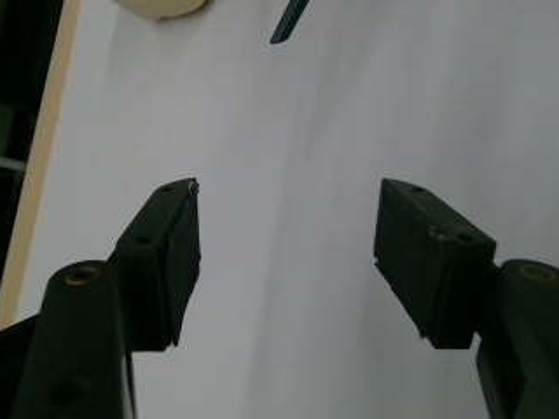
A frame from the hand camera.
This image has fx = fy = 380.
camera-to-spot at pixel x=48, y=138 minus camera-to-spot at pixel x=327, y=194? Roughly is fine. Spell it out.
Twenty-three centimetres.

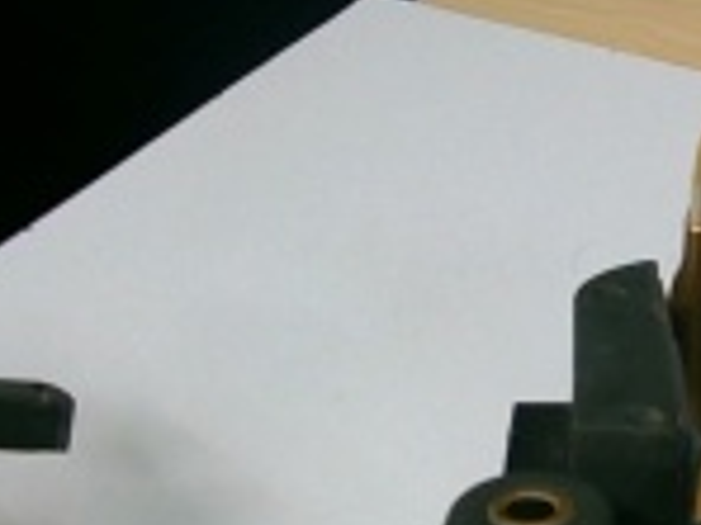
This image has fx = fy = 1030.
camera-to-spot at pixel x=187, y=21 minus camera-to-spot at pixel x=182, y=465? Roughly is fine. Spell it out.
Ninety-three centimetres.

